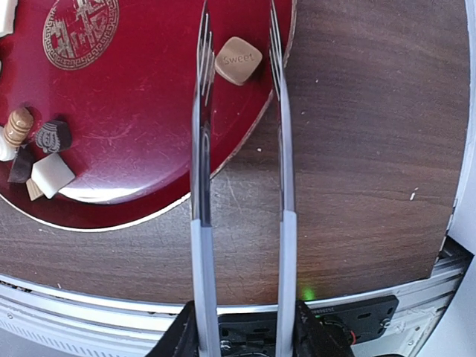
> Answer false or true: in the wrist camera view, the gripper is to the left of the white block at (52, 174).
false
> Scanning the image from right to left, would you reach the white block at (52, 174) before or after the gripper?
after
